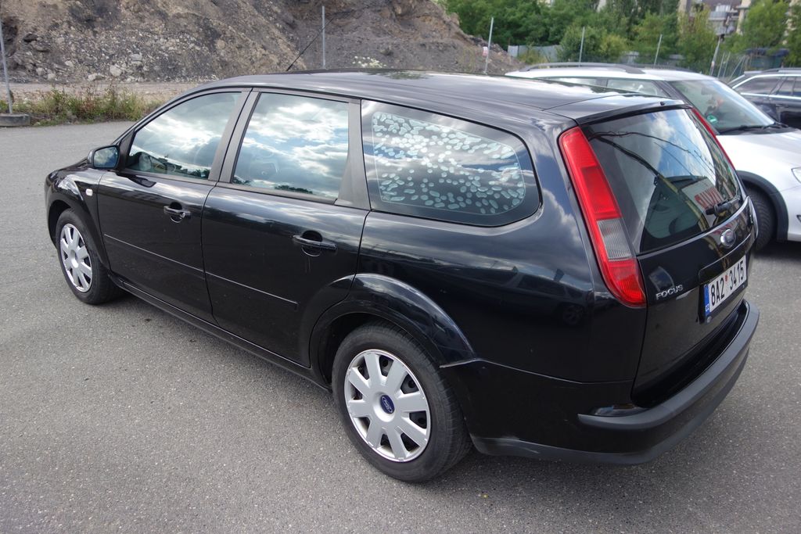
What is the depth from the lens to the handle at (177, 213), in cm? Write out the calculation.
Edges: (163, 210), (190, 216)
Physical size across the line of sight: about 12.7 cm
Size in the image = sqrt((190 - 163)^2 + (216 - 210)^2) = 28 px
Focal length: about 620 px
Depth = focal length * physical size / size in the image = 620 * 12.7 / 28 = 281.2 cm
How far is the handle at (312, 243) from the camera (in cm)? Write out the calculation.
Edges: (293, 239), (337, 249)
Physical size across the line of sight: about 17.0 cm
Size in the image = sqrt((337 - 293)^2 + (249 - 239)^2) = 45 px
Depth = focal length * physical size / size in the image = 620 * 17.0 / 45 = 234.2 cm
